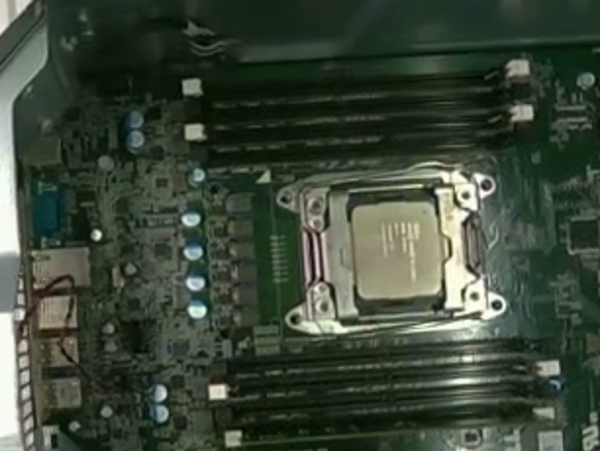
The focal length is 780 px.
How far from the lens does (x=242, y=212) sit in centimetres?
35.7

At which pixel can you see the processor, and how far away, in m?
(397, 244), 0.365 m

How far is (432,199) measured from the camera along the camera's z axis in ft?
1.23

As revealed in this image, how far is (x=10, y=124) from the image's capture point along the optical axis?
21.5 centimetres

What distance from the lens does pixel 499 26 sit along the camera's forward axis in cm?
36.1

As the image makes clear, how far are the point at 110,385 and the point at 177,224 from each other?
0.08 meters

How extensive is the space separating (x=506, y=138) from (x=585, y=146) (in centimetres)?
3.9

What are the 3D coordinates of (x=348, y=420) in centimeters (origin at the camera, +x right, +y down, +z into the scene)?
(2.1, 8.9, 35.8)

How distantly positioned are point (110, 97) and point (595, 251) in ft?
0.78

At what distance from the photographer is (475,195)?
37.8 centimetres

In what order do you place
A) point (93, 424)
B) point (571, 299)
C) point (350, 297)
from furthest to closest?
point (571, 299) > point (350, 297) > point (93, 424)

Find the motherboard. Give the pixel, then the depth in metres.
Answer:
[132,255], 0.349 metres

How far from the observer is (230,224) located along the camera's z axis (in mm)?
358

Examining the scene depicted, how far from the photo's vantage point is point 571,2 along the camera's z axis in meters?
0.34

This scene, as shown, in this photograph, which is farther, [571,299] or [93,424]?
[571,299]

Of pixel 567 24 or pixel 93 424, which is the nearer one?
pixel 93 424

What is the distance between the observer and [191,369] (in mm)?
348

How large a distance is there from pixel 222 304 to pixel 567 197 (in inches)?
6.68

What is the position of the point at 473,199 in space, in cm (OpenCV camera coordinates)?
(7.8, -1.1, 37.7)
